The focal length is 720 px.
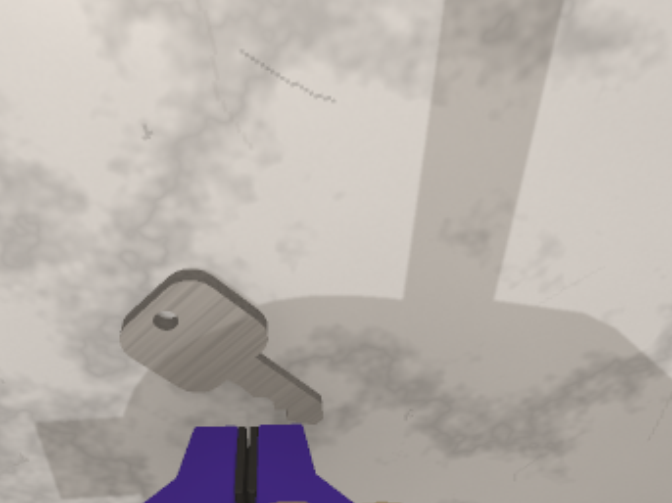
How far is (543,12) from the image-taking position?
0.095 m

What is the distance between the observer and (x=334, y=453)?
0.138 meters

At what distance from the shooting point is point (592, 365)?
0.433 feet

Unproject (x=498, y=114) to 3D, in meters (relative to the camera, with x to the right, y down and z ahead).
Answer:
(0.022, -0.019, 0.102)

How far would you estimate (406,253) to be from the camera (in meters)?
0.114

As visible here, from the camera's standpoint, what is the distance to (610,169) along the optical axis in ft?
0.359

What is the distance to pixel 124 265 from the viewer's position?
0.109 meters

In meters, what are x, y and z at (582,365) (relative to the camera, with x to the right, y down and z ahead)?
(0.044, 0.021, 0.132)

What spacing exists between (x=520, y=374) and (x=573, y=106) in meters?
0.051

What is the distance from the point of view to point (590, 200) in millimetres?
112

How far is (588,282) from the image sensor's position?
0.121 metres

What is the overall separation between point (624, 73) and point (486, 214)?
0.026 meters
